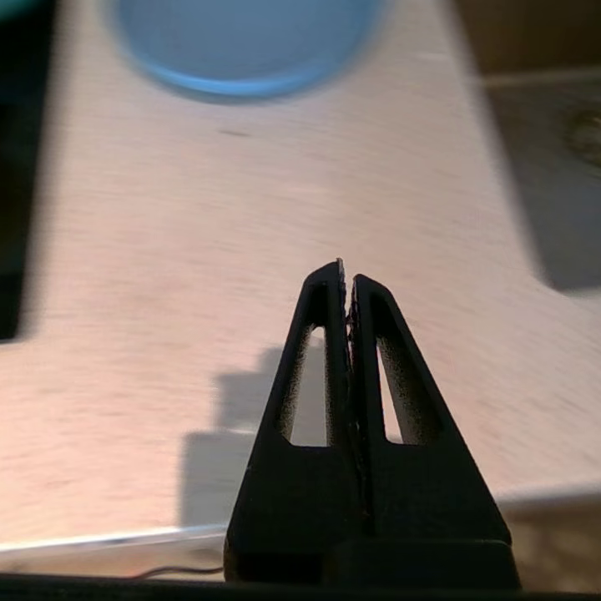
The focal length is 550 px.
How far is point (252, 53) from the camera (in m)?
0.38
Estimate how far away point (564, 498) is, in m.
0.27
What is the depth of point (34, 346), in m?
0.29
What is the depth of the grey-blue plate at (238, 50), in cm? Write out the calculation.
Physical span ≈ 15.4 cm
Edge pixels: (128, 50), (360, 50)
Span in the image = 360 - 128 = 232 px
Depth = focal length * physical span / span in the image = 550 * 15.4 / 232 = 36.5 cm
